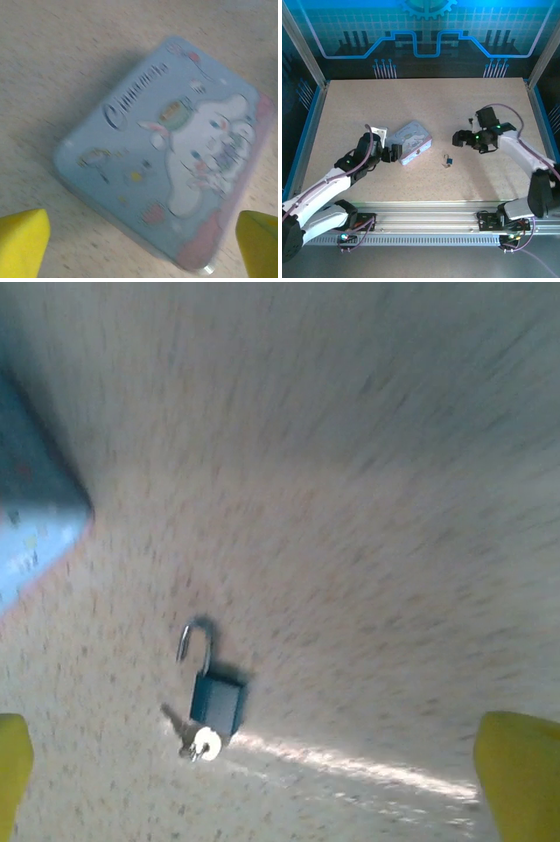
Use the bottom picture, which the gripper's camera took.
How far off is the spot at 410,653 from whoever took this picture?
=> 0.195 meters
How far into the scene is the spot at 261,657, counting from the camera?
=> 0.218 meters
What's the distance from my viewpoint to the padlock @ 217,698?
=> 0.216 meters
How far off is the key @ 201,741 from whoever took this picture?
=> 0.229 meters
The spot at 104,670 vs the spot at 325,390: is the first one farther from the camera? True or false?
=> true
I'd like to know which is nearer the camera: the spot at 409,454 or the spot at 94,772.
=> the spot at 409,454
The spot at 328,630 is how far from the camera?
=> 0.206 meters
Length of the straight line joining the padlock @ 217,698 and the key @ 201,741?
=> 0.031 meters
